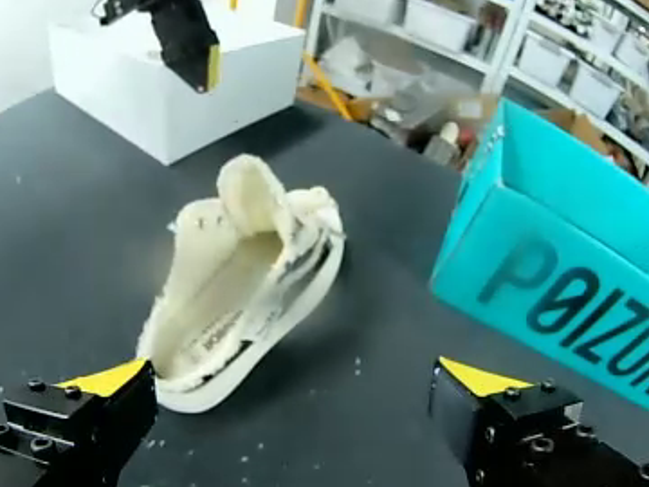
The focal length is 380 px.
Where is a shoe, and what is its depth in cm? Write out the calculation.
Pixel: (244, 278)
Edges: (170, 226), (284, 336)
Apparent size = sqrt((284 - 170)^2 + (336 - 226)^2) = 158 px
Actual size ≈ 12.4 cm
Distance = focal length * actual size / apparent size = 380 * 12.4 / 158 = 29.8 cm
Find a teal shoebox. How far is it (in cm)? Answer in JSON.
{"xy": [575, 282], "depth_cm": 29.3}
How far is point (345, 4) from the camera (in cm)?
202.5
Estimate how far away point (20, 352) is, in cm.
26.6
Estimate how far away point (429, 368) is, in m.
0.332
